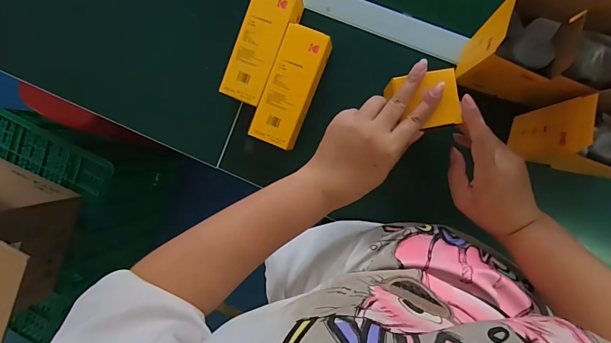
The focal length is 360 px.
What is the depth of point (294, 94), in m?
0.516
